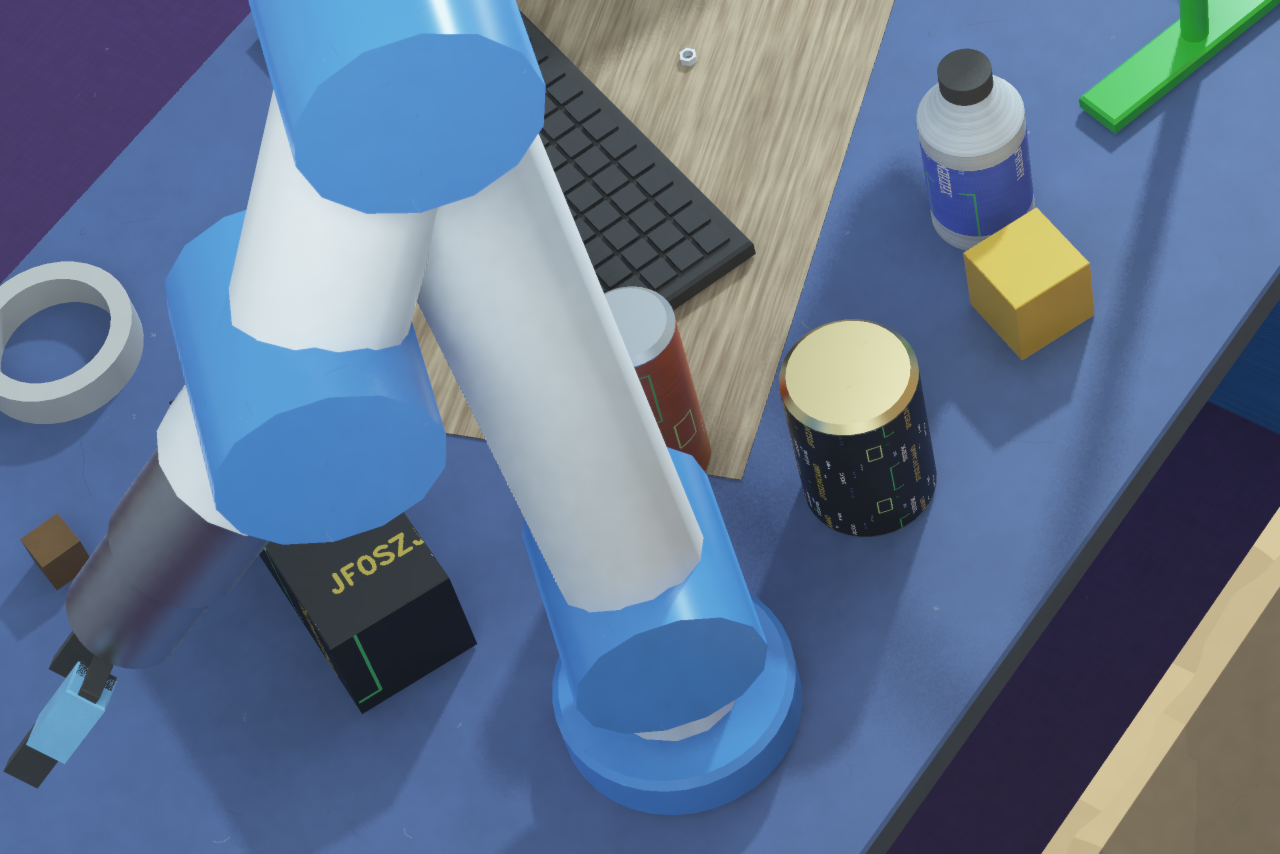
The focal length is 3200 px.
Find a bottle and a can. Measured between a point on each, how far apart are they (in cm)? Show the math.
Bottle: pixel (974, 150), depth ≈ 177.2 cm
Can: pixel (859, 427), depth ≈ 166.3 cm
Offset in the image plane ≈ 16.9 cm
Depth offset = 177.2 - 166.3 = 10.9 cm
Total distance = sqrt(offset in the image plane^2 + depth offset^2) = sqrt(16.9^2 + 10.9^2) = 20.1 cm
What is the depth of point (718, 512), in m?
1.622
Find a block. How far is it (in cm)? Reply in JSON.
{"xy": [56, 551], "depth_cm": 180.8}
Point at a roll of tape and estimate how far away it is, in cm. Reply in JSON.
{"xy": [93, 375], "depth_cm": 187.6}
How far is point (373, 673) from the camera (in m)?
1.721
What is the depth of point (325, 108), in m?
1.192
